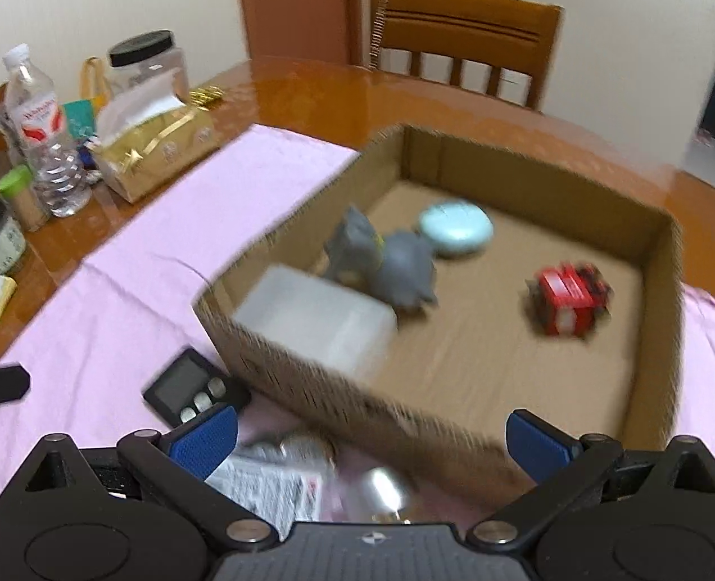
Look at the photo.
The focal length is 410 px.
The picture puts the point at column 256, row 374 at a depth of 233 mm.
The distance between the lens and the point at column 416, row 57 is 775 mm.
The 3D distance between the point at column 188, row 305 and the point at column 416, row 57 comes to 727 mm.
